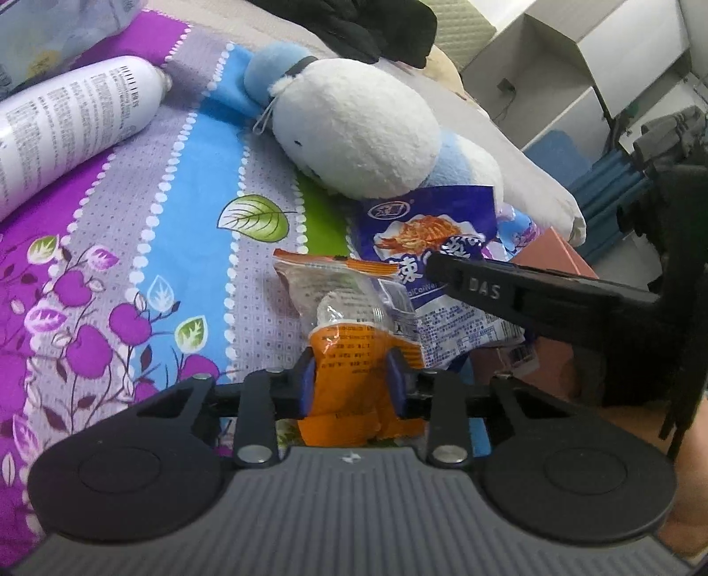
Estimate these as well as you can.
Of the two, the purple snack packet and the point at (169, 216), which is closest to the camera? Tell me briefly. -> The point at (169, 216) is nearer the lens.
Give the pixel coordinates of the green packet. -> No green packet in view, so I can't say.
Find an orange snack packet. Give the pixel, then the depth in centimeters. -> (354, 336), 14.9 centimetres
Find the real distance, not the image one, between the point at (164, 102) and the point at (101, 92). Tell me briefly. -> Around 8.7 centimetres.
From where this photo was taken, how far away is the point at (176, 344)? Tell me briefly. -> Maybe 13.4 centimetres.
